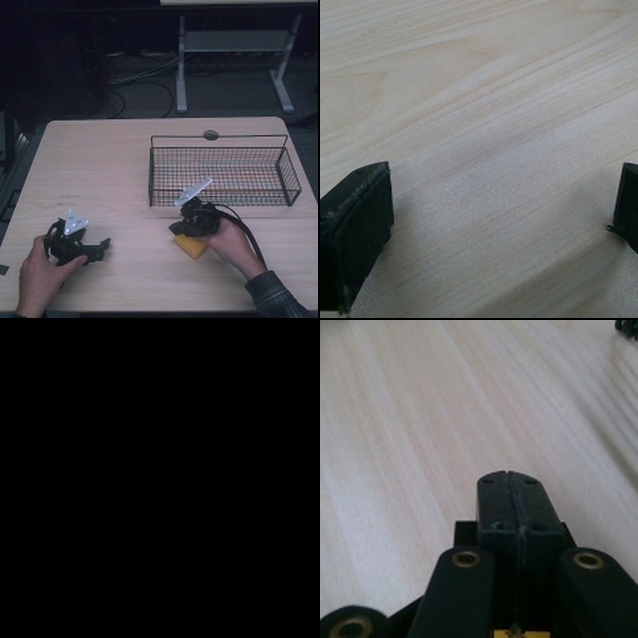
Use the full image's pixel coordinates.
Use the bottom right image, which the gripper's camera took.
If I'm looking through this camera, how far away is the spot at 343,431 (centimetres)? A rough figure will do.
17
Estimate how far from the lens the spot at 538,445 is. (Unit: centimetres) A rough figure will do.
15
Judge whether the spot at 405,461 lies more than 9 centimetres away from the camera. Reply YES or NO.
YES.
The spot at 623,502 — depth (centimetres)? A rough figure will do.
14
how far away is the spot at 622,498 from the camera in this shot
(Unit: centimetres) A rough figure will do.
14
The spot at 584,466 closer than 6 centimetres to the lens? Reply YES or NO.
NO.
